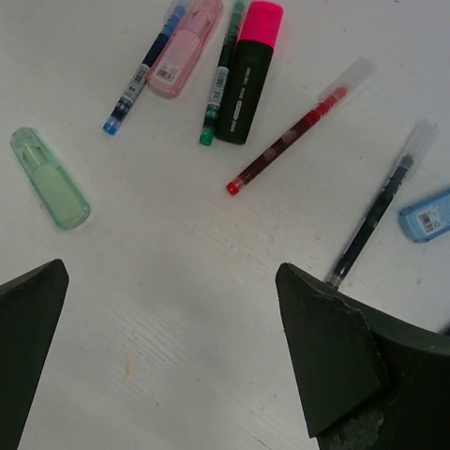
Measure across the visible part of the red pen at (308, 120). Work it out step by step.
Real span ≈ 14.5 cm
Opposite edges: (231, 194), (369, 62)
Apparent span = sqrt((369 - 231)^2 + (194 - 62)^2) = 191 px
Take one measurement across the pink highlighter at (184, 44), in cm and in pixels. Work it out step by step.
Real span ≈ 2.5 cm
Opposite edges: (171, 37), (201, 53)
Apparent span = sqrt((201 - 171)^2 + (53 - 37)^2) = 34 px
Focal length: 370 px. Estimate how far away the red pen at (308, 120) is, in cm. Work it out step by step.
Depth = focal length * real span / apparent span = 370 * 14.5 / 191 = 28.1 cm
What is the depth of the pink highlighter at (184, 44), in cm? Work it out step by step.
Depth = focal length * real span / apparent span = 370 * 2.5 / 34 = 27.2 cm
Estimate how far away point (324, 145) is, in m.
0.27
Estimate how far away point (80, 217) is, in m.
0.27
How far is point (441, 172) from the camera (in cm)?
26.3
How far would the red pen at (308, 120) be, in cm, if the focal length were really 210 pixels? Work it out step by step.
Depth = focal length * real span / apparent span = 210 * 14.5 / 191 = 15.9 cm
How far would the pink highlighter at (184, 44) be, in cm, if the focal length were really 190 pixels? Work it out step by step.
Depth = focal length * real span / apparent span = 190 * 2.5 / 34 = 14.0 cm
